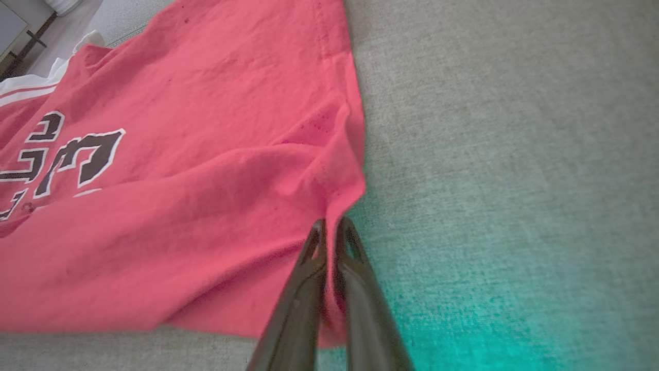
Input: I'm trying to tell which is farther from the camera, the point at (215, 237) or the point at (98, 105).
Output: The point at (98, 105)
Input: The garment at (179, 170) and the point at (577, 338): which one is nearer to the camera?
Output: The point at (577, 338)
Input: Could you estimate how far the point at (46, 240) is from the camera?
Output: Approx. 4.8 inches
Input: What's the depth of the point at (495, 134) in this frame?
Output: Approx. 3.9 inches
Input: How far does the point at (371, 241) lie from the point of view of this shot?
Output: Approx. 3.8 inches
